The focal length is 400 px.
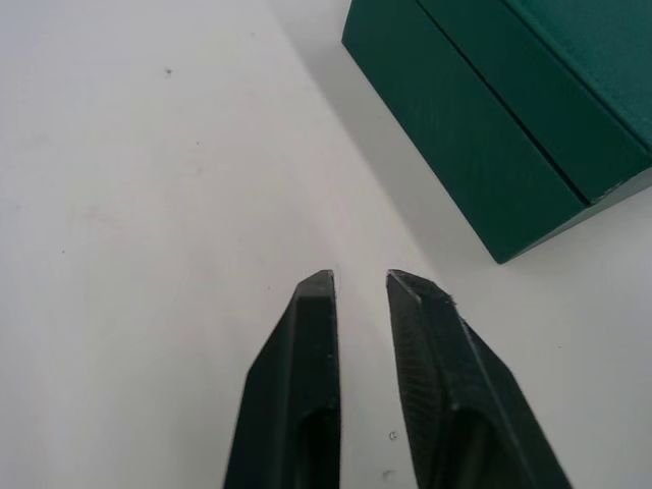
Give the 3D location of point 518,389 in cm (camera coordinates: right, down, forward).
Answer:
(3.1, 2.4, 6.5)

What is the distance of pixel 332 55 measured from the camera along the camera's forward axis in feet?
0.817

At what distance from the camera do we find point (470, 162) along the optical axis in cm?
19.6

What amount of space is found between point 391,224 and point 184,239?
100 mm

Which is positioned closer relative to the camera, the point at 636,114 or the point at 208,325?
the point at 636,114

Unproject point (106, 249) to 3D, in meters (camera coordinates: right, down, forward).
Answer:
(-0.096, 0.002, 0.174)

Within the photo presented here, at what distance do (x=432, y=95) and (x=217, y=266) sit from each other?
0.443ft

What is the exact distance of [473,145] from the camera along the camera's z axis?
0.191 metres

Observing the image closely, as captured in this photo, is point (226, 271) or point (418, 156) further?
point (418, 156)

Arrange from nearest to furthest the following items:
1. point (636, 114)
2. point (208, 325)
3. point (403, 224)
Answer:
point (636, 114) → point (208, 325) → point (403, 224)

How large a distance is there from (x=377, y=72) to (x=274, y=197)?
96mm

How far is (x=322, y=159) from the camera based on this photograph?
211 millimetres

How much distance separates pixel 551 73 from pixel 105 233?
194 millimetres

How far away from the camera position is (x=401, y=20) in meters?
0.202

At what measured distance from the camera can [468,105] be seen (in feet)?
0.611

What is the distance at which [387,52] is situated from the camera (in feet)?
0.711

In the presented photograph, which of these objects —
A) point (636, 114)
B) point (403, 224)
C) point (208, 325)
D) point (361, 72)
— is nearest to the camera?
point (636, 114)

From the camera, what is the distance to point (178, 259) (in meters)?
0.179

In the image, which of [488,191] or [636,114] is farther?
[488,191]

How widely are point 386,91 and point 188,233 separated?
13.4 cm

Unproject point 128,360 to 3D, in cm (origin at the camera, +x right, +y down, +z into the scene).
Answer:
(-7.7, 4.5, 15.6)

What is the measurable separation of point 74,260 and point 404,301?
151mm

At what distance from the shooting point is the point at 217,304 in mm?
173
